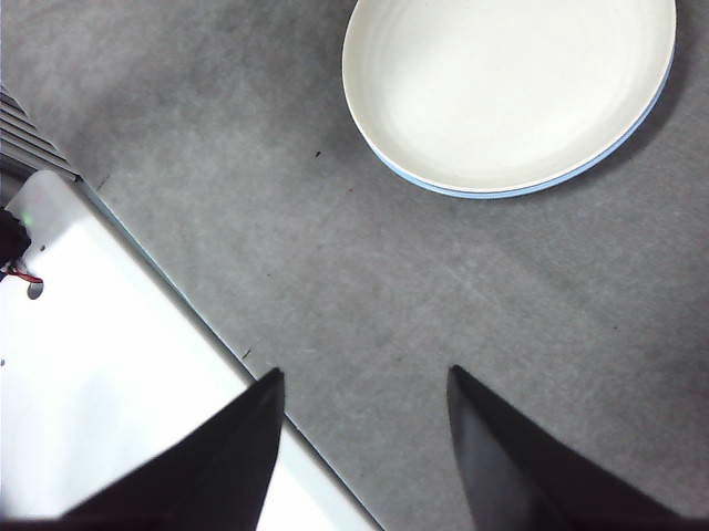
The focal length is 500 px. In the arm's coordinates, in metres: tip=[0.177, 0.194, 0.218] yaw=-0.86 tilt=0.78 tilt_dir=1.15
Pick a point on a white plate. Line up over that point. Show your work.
White plate: at (504, 90)
Going straight down, the gripper lands at: (489, 411)
Offset right in the image: about 0.026 m
Offset up in the image: about 0.203 m
Image right, in the arm's axes = (cos(yaw), sin(yaw)) = (cos(-0.86), sin(-0.86)) = (0.652, -0.758)
Image up, in the arm's axes = (-sin(yaw), cos(yaw)) = (0.758, 0.652)
Move = offset right * image right + offset up * image up = 0.026 * (0.652, -0.758) + 0.203 * (0.758, 0.652) = (0.171, 0.113) m
Target = tip + move = (0.177, 0.194) + (0.171, 0.113) = (0.348, 0.307) m
Length of the move = sqrt(0.171^2 + 0.113^2) = 0.205 m
Lined up to begin with (within 0.02 m)? 0.205 >= 0.02, so no
